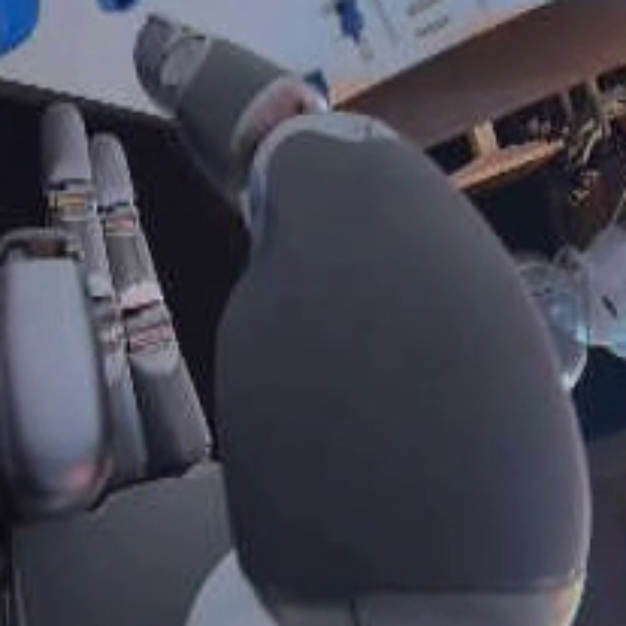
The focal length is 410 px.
<question>Which is more close to camera, pixel (258, 28) or pixel (1, 61)?</question>
<answer>pixel (1, 61)</answer>
<question>Which is more close to camera, pixel (195, 4) or pixel (98, 98)?</question>
<answer>pixel (195, 4)</answer>
<question>Which is more close to camera, pixel (31, 71) or pixel (349, 13)?</question>
<answer>pixel (31, 71)</answer>
<question>Give the depth of pixel (86, 16) relative to the camera. Give it in mm. A rough figure will do.</question>
<answer>134</answer>
